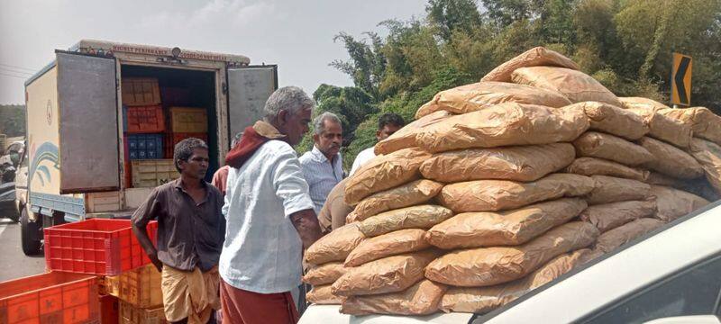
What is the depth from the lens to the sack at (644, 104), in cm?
271.1
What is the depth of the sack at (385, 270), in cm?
184.2
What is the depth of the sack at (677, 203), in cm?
223.8
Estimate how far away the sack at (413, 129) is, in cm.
223.4
